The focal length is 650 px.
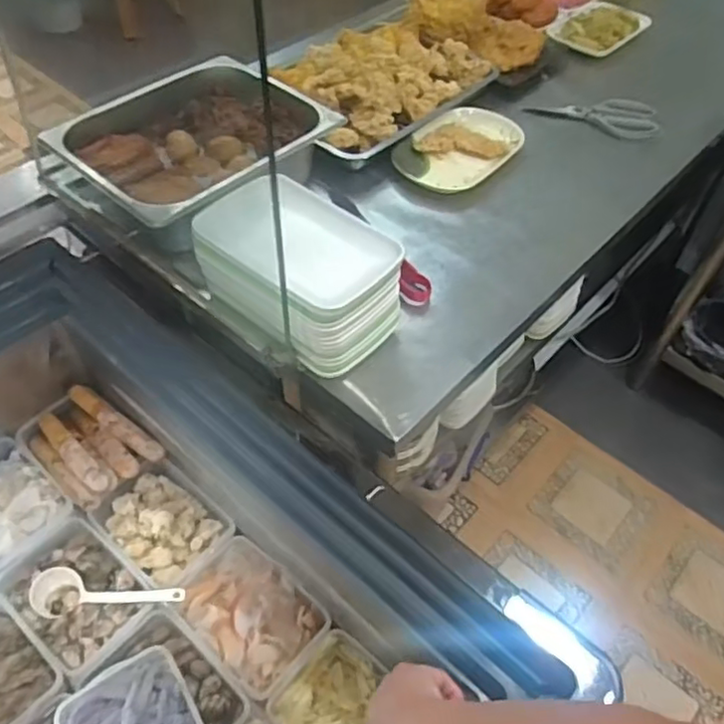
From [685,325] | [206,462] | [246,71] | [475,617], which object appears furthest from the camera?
[685,325]

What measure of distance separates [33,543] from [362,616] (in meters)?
0.447

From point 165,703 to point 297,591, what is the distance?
7.66 inches

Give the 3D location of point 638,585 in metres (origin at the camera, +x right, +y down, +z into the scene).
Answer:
(0.582, 0.469, 1.356)

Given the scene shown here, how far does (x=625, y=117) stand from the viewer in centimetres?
104.0

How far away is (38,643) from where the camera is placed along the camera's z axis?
750 millimetres

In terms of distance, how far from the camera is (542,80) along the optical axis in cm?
113.8

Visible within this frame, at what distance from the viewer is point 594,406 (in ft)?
5.748

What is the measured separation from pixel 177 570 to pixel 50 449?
0.269 meters

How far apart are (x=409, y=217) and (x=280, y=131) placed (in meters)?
0.229

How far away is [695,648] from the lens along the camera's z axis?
1.264 m

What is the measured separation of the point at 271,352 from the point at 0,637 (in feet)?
1.522

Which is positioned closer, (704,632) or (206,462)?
(206,462)

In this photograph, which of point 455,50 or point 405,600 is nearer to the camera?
point 405,600

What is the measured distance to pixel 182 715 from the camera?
66.9cm

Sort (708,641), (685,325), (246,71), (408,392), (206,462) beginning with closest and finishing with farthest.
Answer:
(408,392)
(206,462)
(246,71)
(708,641)
(685,325)

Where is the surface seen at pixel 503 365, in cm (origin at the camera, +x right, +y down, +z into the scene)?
(24.2, 0.6, 110.2)

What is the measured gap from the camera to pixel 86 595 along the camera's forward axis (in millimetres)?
815

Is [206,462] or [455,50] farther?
[455,50]

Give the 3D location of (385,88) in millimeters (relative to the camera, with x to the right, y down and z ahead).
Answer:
(35, -412, 971)

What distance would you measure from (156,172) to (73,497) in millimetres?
442

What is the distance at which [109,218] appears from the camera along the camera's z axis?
0.859 meters

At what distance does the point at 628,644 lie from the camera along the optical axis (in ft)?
4.119
